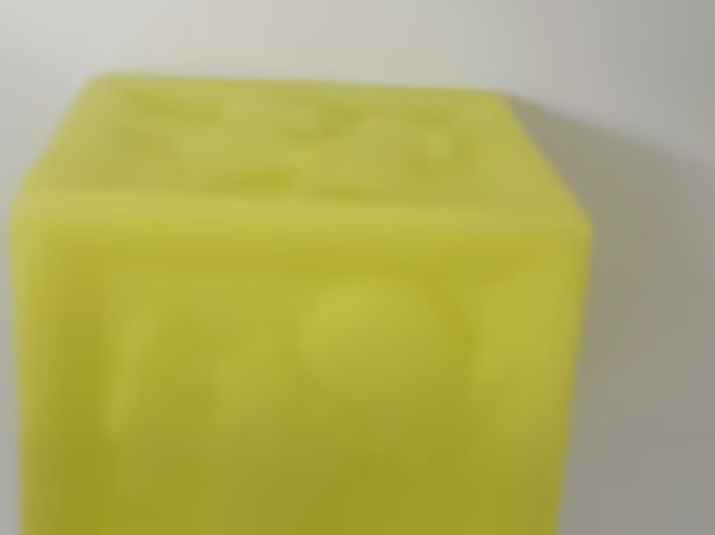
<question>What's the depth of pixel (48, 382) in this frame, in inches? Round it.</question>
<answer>5 inches</answer>
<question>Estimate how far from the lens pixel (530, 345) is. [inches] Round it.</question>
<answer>5 inches</answer>
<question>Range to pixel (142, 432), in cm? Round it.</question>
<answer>12 centimeters</answer>
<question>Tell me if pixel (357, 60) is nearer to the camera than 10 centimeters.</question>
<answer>No</answer>
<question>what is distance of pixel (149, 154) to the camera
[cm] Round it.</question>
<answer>13 centimeters</answer>
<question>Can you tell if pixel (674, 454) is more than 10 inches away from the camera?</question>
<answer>No</answer>
